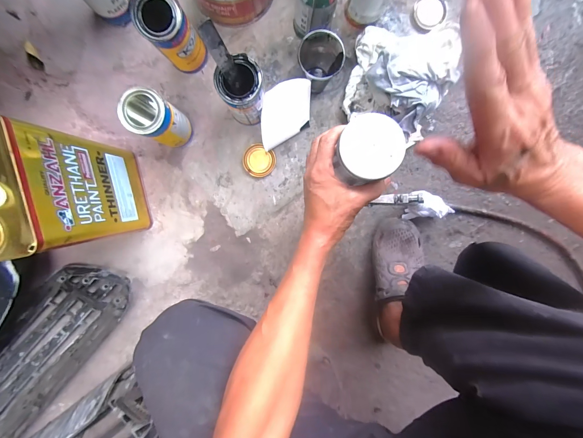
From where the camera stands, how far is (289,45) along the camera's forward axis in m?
0.520

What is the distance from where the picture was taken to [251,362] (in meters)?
0.290

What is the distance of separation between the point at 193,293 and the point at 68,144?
1.142 feet

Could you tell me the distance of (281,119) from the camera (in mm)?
494

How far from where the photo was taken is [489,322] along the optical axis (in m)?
0.274

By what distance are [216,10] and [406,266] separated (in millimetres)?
605

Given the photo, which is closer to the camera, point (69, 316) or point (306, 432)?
point (306, 432)

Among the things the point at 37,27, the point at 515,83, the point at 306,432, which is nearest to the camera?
the point at 515,83

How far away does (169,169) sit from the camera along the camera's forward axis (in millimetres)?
546

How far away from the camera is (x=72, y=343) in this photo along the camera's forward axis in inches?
21.18

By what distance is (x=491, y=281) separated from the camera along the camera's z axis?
1.211ft

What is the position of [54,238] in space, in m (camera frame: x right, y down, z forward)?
(-0.296, 0.025, 0.328)

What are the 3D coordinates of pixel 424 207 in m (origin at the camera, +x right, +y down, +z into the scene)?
(0.257, -0.022, 0.508)

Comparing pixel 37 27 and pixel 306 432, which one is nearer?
pixel 306 432

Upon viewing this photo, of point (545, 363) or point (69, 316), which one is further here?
point (69, 316)

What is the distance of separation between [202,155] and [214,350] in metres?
0.371

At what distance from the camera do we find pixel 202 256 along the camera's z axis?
21.92 inches

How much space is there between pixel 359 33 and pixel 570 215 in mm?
475

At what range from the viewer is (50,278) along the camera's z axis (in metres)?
0.552

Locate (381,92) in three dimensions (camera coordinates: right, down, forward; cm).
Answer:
(17.0, -23.9, 49.7)

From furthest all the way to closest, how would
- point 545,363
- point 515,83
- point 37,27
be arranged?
point 37,27 → point 545,363 → point 515,83

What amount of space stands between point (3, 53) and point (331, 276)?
2.548ft

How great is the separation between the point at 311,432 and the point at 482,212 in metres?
0.536
